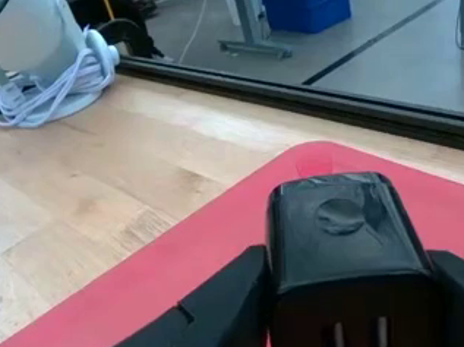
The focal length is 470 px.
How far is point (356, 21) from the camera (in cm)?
326.6
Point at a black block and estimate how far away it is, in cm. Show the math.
Location: (350, 286)
Edge pixels: (274, 292), (433, 278)
Size in pixels = sqrt((433 - 274)^2 + (292 - 278)^2) = 160 px
Physical size ≈ 2.8 cm
Distance = focal length * physical size / size in pixels = 470 * 2.8 / 160 = 8.2 cm
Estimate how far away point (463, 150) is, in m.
0.34
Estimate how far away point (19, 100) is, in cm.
53.5
